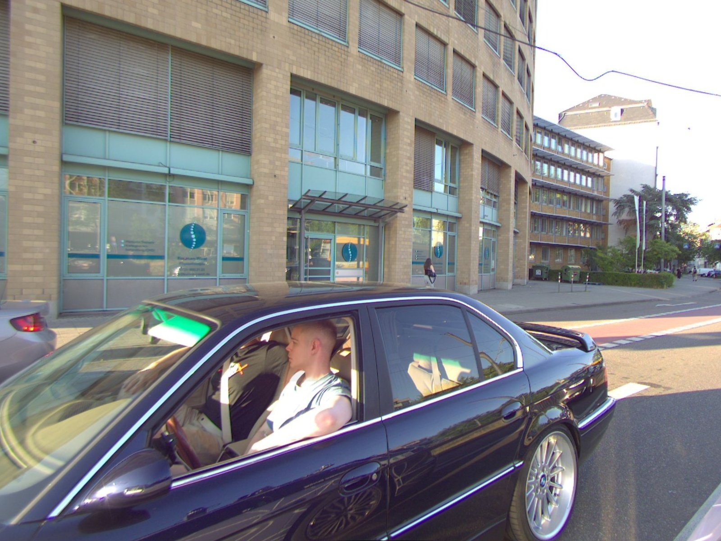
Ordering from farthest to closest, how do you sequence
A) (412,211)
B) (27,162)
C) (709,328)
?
(412,211)
(709,328)
(27,162)

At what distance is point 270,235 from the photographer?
43.2 ft

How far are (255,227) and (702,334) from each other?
11.8m

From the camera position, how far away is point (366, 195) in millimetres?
14306

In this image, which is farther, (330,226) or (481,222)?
(481,222)

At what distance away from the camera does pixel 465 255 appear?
20691mm

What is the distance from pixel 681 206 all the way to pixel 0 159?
6005 centimetres

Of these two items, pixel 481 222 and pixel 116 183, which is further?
pixel 481 222

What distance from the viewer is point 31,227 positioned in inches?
399

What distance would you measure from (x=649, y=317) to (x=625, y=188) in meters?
53.6

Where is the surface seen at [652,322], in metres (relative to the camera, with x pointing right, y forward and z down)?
(8.50, 12.60, 1.45)

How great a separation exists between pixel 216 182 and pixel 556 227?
4541 cm

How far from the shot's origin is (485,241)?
1014 inches

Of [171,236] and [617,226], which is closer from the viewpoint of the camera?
[171,236]

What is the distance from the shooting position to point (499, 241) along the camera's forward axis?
25244 millimetres

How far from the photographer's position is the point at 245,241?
13.5m

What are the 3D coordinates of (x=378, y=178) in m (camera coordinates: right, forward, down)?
(0.70, 16.82, -3.33)

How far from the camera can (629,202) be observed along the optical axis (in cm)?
5239

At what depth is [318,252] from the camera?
16.3 m

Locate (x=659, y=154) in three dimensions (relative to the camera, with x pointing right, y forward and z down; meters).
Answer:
(39.47, 56.92, -14.68)

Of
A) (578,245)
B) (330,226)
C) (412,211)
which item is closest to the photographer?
(330,226)

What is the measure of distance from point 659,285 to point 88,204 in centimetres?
3654

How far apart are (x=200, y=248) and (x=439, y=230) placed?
418 inches
